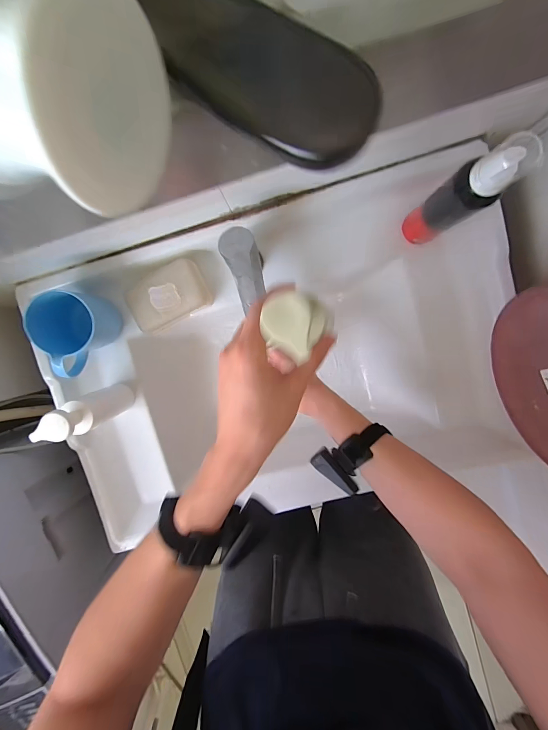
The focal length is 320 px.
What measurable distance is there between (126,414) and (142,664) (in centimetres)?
34.5

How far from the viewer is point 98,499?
1.774 feet

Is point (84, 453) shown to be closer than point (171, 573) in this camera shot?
No

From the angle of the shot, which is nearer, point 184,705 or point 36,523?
point 184,705

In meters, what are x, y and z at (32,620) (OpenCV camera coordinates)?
(-0.343, 0.363, 0.457)

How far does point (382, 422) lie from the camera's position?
2.000ft

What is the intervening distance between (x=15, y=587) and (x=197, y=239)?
553 mm

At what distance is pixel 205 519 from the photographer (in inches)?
10.45

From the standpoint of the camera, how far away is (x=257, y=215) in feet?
1.500

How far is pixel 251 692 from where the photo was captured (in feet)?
1.198

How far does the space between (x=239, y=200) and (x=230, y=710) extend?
61.8 cm

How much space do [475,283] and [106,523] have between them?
69.5 centimetres

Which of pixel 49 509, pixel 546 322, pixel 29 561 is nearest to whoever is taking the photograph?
pixel 546 322

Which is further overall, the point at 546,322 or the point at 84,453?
the point at 84,453

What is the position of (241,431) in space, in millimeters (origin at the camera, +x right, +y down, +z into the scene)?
(-27, 54, 263)

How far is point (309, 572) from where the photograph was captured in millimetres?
514

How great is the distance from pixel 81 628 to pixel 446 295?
1.910 ft

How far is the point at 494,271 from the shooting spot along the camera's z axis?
0.459m

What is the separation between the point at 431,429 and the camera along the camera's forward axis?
55.1cm

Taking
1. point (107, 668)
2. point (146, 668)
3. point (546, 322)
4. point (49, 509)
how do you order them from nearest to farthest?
point (107, 668)
point (146, 668)
point (546, 322)
point (49, 509)

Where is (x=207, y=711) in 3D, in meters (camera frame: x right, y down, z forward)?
(-0.079, 0.414, 0.388)

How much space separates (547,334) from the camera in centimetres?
36.4

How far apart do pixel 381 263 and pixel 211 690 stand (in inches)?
24.76
